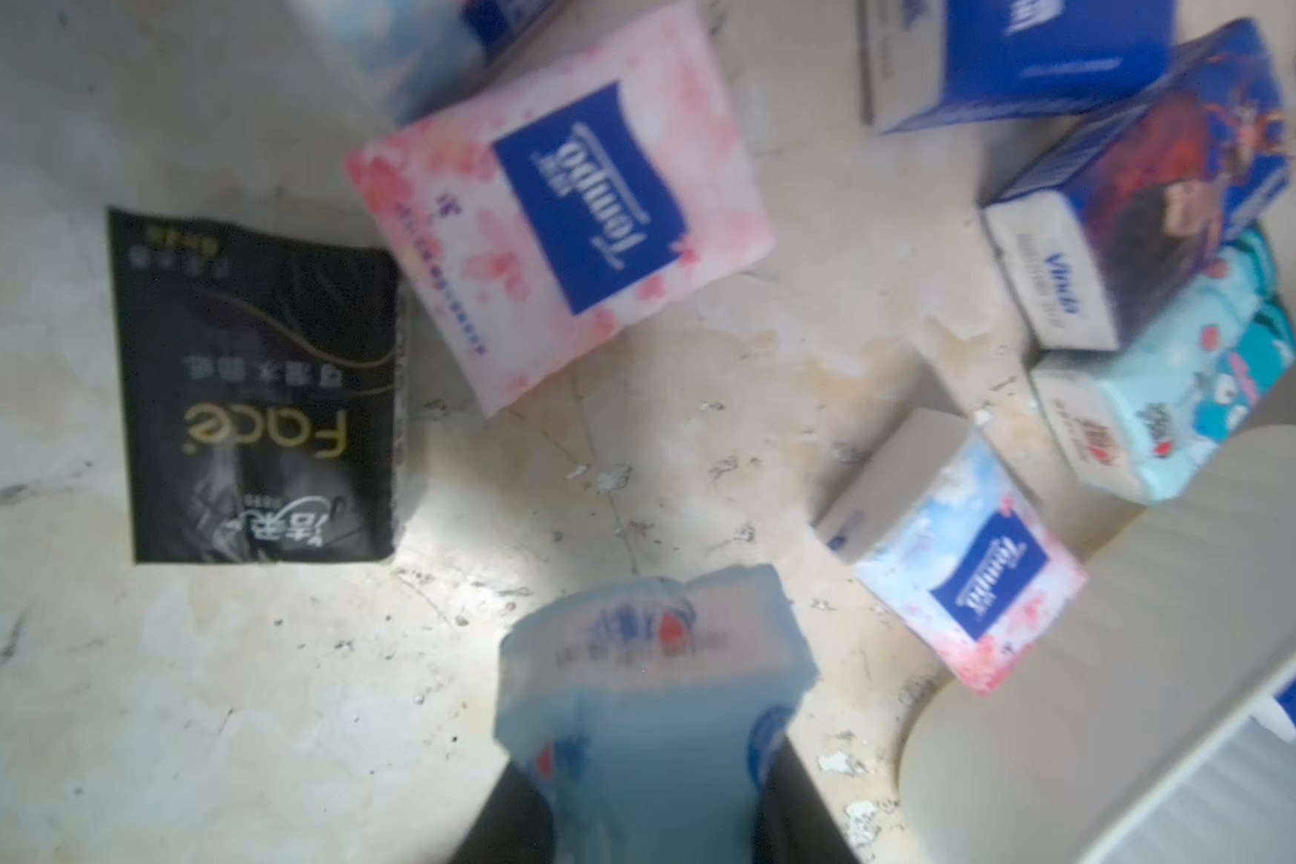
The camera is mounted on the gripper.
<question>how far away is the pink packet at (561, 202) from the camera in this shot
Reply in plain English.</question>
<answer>The distance between the camera and the pink packet at (561, 202) comes out to 0.095 m.</answer>
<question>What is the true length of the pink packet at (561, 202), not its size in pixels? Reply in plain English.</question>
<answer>The longest side of the pink packet at (561, 202) is approximately 0.070 m.</answer>
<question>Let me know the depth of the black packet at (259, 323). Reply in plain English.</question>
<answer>Along the camera's viewing axis, the black packet at (259, 323) is 0.092 m out.</answer>
